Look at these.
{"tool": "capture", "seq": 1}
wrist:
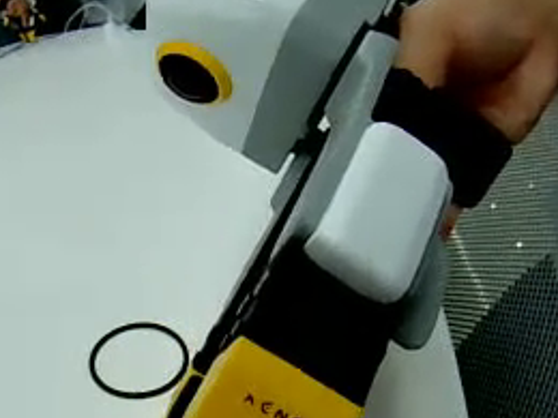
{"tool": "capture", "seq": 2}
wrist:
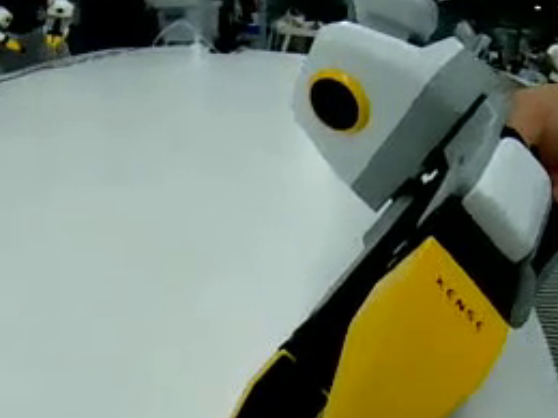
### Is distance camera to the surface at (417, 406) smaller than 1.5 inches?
No

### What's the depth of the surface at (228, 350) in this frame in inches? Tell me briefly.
The surface at (228, 350) sits about 8.4 inches away.

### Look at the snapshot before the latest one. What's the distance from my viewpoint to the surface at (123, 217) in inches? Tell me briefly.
Around 11.3 inches.

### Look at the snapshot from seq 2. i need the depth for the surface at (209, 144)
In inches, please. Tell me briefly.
That's 19.8 inches.

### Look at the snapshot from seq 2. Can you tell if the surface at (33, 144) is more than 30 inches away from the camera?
No

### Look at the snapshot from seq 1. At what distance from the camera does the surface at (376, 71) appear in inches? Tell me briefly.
4.3 inches or so.

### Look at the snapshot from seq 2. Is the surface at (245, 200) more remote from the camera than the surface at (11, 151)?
No

